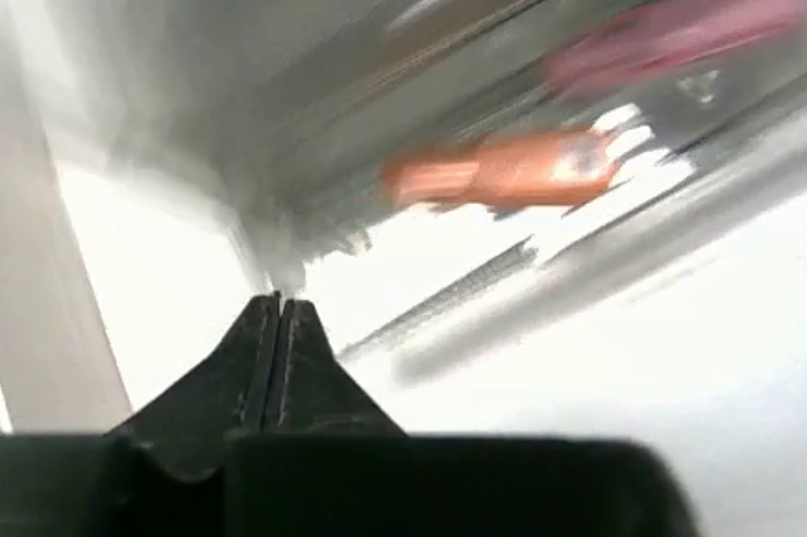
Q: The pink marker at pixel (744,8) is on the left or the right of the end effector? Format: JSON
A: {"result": "right"}
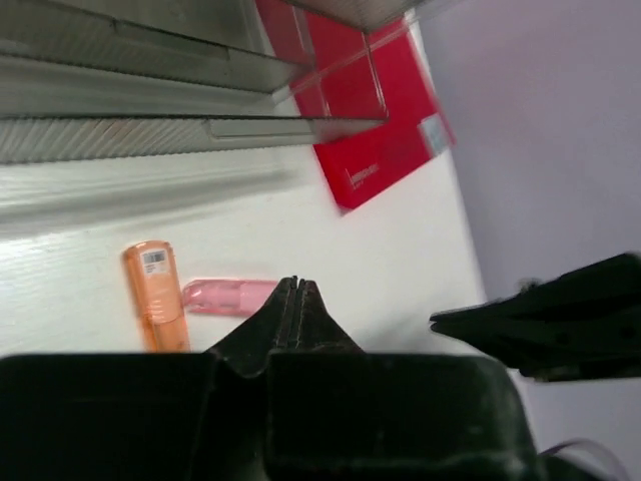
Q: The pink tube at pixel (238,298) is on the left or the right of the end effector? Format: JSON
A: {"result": "left"}
